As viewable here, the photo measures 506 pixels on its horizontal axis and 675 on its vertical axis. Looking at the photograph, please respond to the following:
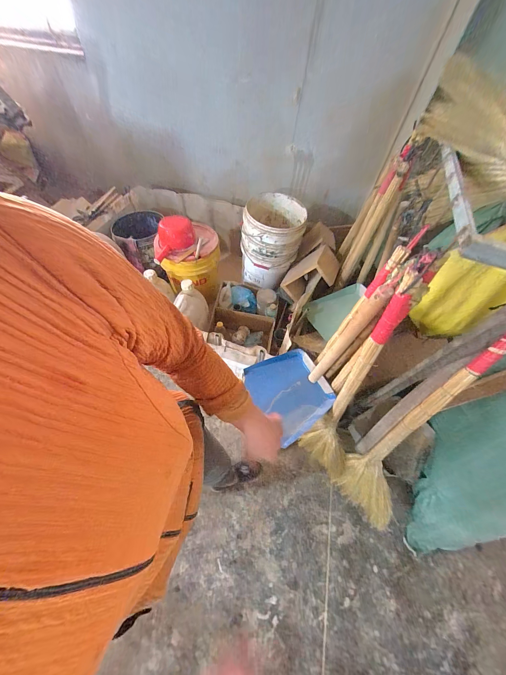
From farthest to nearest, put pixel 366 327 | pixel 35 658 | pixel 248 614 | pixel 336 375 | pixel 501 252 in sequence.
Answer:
pixel 248 614
pixel 336 375
pixel 366 327
pixel 501 252
pixel 35 658

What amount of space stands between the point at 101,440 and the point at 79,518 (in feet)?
0.148

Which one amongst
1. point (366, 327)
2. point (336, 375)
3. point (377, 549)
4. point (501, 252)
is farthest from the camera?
point (377, 549)

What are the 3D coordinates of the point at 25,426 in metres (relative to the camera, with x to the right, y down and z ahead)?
(-0.125, 0.049, 0.138)

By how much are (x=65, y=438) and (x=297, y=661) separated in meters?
1.329

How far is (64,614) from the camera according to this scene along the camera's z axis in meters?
0.153

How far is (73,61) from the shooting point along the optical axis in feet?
3.714

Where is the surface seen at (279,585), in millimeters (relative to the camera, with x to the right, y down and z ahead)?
(103, 972, 984)

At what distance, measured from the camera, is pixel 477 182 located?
1.935 feet

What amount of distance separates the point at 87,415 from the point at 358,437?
102.5cm

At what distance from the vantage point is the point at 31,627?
14.1cm

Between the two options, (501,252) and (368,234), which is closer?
(501,252)

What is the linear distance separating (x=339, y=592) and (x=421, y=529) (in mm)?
411

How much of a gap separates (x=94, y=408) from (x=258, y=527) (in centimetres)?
121.0

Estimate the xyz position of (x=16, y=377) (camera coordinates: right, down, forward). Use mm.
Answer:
(-131, 22, 139)

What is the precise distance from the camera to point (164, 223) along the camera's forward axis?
1238 mm

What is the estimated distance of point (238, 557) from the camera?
101.9 cm

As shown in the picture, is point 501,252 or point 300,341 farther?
point 300,341

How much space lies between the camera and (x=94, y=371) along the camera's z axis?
0.563 feet

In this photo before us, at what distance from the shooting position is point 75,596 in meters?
0.158

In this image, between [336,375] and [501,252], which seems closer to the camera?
[501,252]

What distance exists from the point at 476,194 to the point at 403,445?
90.9 cm

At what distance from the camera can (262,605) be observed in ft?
3.129
